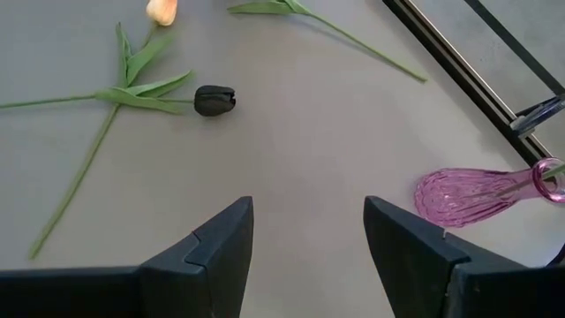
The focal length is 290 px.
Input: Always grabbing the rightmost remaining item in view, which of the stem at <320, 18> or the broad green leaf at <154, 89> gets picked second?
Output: the broad green leaf
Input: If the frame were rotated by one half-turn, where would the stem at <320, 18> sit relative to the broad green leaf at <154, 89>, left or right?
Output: left
